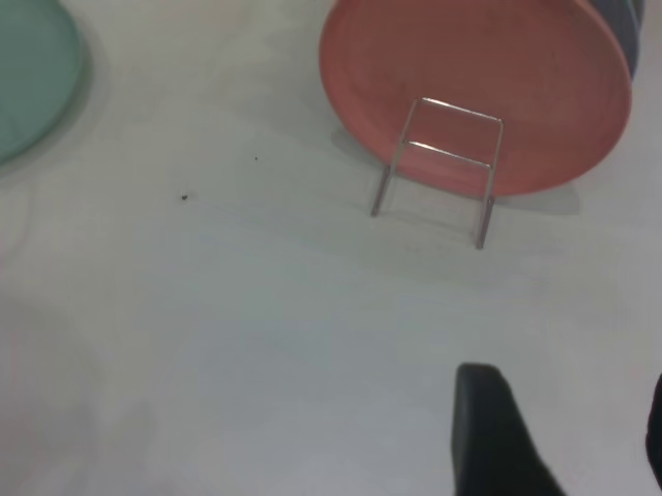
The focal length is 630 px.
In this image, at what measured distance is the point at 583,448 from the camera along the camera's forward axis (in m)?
0.416

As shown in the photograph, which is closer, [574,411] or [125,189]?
[574,411]

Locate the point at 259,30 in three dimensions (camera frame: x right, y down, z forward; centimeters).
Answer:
(-6.1, -20.4, 57.8)

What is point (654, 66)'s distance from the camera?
0.546 metres

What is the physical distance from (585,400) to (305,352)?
0.634 feet

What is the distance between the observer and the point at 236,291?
471 mm

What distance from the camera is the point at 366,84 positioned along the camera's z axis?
466mm

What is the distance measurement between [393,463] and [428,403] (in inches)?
1.83

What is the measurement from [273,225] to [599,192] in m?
0.256

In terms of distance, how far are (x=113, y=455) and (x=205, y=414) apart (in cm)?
6.5

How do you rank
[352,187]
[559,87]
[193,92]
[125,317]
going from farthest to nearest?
1. [193,92]
2. [352,187]
3. [125,317]
4. [559,87]

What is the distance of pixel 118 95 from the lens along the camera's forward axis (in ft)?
1.811

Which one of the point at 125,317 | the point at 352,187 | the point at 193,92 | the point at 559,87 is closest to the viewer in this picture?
the point at 559,87

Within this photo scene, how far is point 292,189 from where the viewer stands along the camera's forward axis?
507 millimetres

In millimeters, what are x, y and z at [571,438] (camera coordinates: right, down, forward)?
(162, 123, 419)

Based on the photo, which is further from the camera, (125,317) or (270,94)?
(270,94)

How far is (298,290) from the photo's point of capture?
470 mm

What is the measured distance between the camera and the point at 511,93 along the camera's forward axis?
0.428 meters

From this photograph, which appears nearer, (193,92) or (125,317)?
(125,317)

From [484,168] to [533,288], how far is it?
9.7 cm

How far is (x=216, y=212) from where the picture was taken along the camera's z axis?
0.500m

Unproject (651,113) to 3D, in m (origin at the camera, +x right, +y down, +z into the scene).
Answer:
(0.270, -0.116, 0.526)

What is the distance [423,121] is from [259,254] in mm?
161
